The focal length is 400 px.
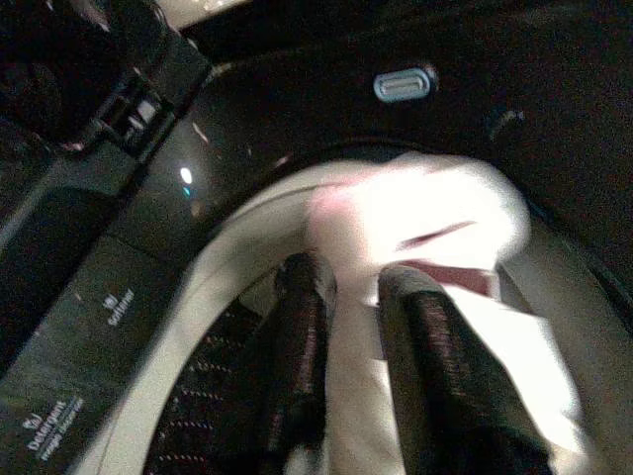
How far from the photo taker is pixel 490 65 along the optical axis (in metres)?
0.195

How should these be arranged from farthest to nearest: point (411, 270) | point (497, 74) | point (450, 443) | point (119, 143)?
point (119, 143), point (497, 74), point (411, 270), point (450, 443)

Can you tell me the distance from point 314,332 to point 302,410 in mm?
14

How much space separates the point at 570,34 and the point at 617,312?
120 millimetres

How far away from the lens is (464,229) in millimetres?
143

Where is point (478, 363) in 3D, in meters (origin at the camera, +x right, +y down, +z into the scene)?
(0.025, 0.020, 0.064)

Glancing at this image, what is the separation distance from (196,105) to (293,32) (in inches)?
3.77

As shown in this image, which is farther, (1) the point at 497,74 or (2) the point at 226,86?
(2) the point at 226,86

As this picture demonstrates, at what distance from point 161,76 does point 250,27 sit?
6.8 centimetres

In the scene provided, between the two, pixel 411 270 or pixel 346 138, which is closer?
pixel 411 270

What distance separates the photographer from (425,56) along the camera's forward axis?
0.213 metres

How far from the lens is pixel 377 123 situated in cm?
25.8

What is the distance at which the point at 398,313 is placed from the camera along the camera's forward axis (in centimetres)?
7.8

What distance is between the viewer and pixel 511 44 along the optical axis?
0.605ft

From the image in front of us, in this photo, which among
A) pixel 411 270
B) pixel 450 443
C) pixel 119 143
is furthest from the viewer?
pixel 119 143

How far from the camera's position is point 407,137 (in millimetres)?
249

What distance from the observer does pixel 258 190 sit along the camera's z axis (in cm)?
32.4

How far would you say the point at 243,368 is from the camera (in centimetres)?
6.4

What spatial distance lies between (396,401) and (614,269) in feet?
0.527

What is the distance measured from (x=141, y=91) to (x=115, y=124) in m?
0.028

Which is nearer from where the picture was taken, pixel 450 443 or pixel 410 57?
pixel 450 443

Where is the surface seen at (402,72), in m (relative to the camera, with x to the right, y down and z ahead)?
(0.046, -0.092, 0.226)

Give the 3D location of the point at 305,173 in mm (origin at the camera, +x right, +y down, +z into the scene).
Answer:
(-11, -46, 295)
